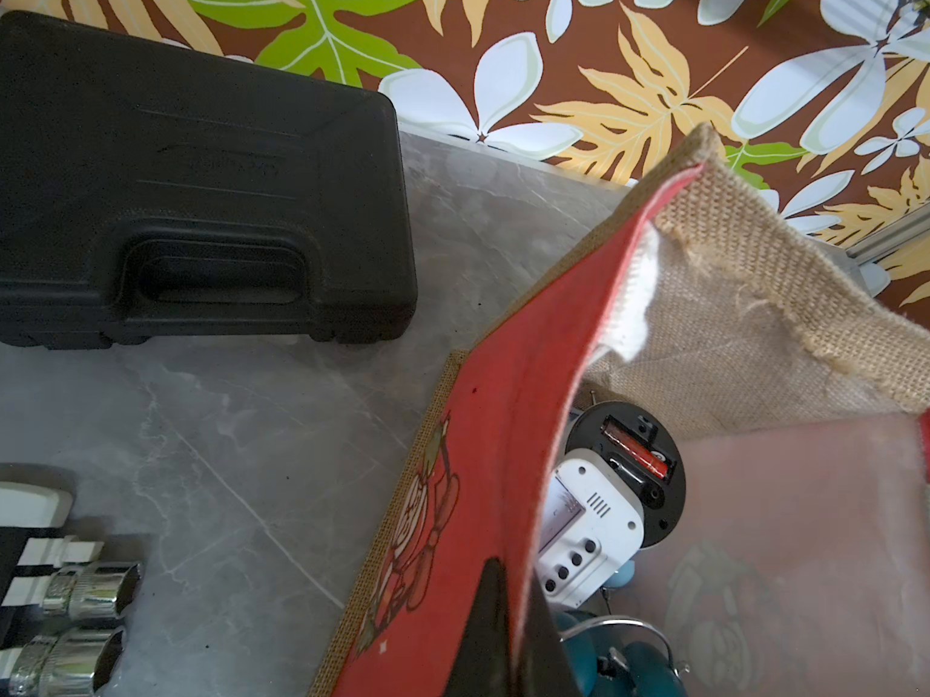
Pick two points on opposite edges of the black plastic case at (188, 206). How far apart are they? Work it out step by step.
Real size ≈ 18.6 cm
Endpoints: (159, 334), (223, 58)
Size in pixels = √((223 − 159)² + (334 − 58)²) = 283 px
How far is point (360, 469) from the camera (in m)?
0.29
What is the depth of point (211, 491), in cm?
25.1
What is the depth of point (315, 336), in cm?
29.3
